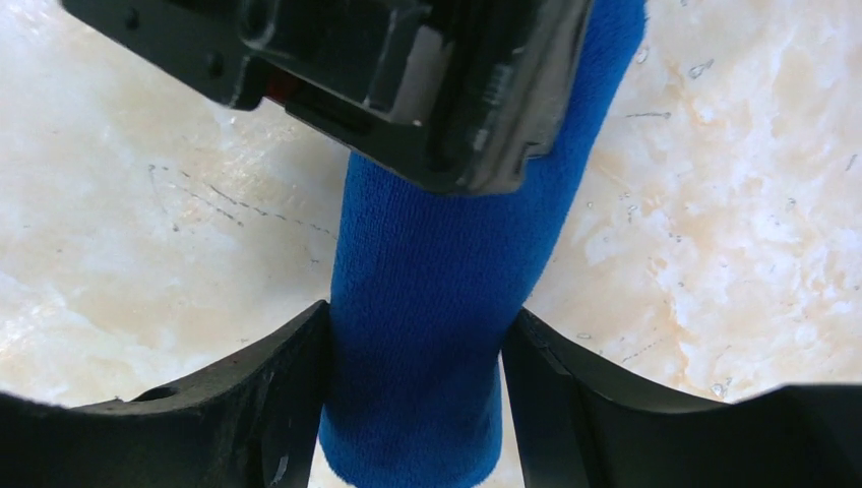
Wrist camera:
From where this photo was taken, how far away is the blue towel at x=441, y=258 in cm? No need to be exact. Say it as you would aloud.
eleven centimetres
